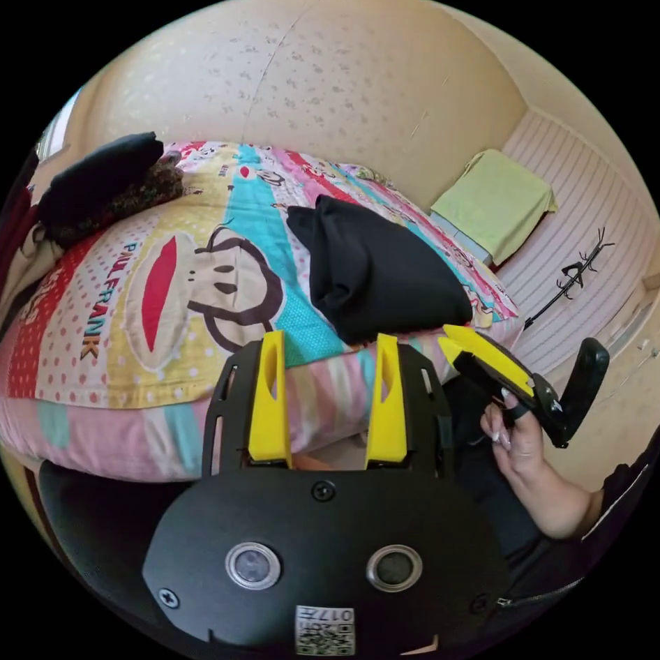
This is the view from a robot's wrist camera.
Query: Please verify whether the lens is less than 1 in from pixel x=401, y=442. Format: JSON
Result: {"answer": false}
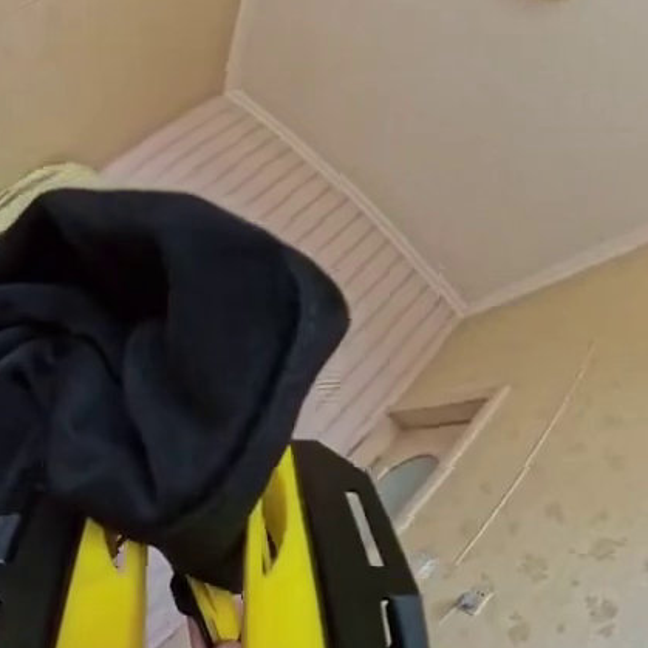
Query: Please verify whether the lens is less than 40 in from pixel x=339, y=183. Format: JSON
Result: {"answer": false}
